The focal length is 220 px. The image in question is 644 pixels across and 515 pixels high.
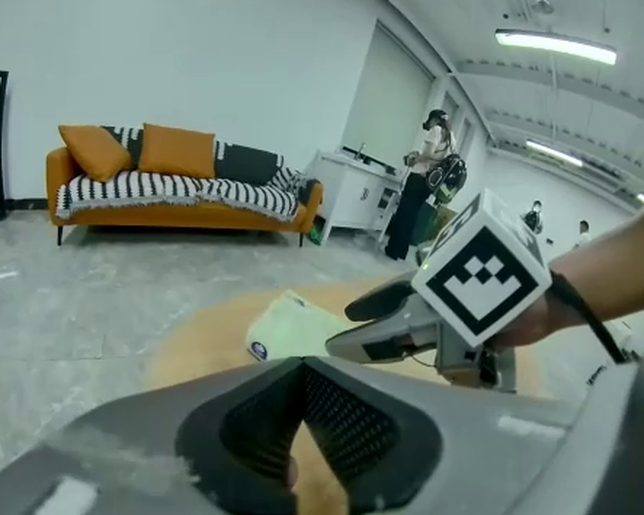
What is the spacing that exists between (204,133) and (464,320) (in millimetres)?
1807

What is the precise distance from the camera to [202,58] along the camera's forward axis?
1.11 meters

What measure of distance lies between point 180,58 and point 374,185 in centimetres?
199.1

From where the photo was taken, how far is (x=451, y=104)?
3.11m

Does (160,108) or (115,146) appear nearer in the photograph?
(115,146)

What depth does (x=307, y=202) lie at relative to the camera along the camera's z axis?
156.4cm

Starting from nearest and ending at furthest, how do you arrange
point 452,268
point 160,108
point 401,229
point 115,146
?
point 452,268 < point 115,146 < point 160,108 < point 401,229

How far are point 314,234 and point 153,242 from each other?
133.8 centimetres

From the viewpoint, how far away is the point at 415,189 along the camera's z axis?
1.99m

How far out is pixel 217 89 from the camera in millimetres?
1295

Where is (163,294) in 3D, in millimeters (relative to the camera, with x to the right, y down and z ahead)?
(-701, 174, 826)

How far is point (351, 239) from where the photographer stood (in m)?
2.42

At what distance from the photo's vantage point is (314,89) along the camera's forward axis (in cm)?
171.3

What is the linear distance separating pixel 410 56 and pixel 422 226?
2323 mm

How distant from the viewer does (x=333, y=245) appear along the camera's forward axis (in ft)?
6.77

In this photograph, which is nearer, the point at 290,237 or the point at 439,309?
the point at 439,309

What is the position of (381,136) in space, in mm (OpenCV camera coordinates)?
(804, -1573, 2611)
